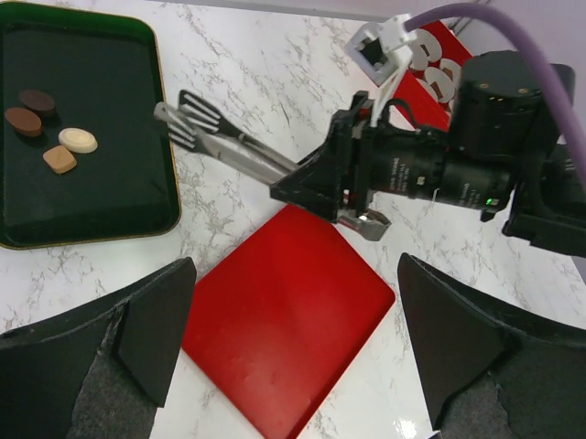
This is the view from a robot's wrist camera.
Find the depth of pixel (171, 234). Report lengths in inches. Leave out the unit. 16.6
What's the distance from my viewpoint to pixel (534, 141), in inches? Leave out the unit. 9.4
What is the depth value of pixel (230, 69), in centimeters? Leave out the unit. 54.4
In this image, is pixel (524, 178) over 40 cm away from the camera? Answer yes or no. No
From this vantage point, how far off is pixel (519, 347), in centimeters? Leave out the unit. 6.7
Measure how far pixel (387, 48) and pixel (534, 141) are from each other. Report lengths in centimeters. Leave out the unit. 11.8
